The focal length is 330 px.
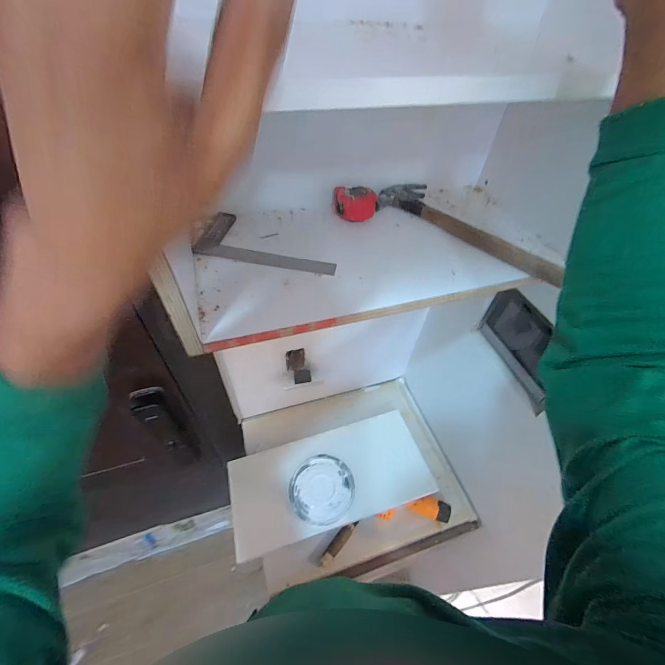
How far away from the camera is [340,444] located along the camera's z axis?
951 mm

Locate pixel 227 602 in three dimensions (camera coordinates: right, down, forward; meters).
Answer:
(-0.505, 1.294, 1.565)

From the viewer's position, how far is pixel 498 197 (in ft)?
2.008

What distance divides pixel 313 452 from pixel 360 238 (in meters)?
0.668

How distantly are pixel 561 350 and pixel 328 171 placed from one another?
424 mm

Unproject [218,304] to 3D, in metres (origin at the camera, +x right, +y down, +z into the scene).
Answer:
(-0.140, -0.035, 0.401)

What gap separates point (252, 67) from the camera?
11.5cm

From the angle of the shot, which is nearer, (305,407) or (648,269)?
(648,269)

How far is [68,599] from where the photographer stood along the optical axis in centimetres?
141.7

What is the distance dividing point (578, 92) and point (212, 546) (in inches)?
80.44

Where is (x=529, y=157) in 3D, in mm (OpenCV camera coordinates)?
(331, -295, 549)

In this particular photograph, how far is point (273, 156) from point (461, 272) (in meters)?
0.337

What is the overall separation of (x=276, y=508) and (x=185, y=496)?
2.821ft

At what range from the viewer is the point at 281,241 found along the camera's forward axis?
497 millimetres

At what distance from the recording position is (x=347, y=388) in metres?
1.140

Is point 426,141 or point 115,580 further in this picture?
point 115,580

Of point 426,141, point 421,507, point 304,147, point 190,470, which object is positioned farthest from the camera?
point 190,470

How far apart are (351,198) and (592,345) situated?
36.7 cm

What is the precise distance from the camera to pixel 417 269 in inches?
18.48

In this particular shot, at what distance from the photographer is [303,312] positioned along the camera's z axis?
1.372ft

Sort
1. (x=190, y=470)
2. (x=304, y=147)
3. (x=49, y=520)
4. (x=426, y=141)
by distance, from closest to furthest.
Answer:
(x=49, y=520) → (x=304, y=147) → (x=426, y=141) → (x=190, y=470)

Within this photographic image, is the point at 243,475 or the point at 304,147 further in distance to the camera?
the point at 243,475

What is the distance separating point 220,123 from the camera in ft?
0.394
